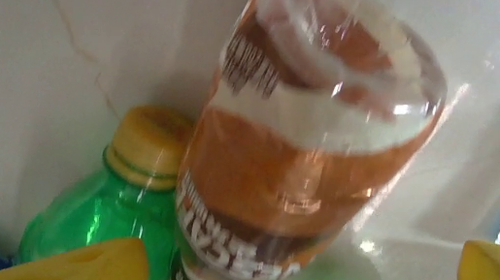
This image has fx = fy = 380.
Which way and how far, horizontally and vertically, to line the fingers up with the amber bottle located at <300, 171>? left by 1 millimeter, up by 26 millimeters
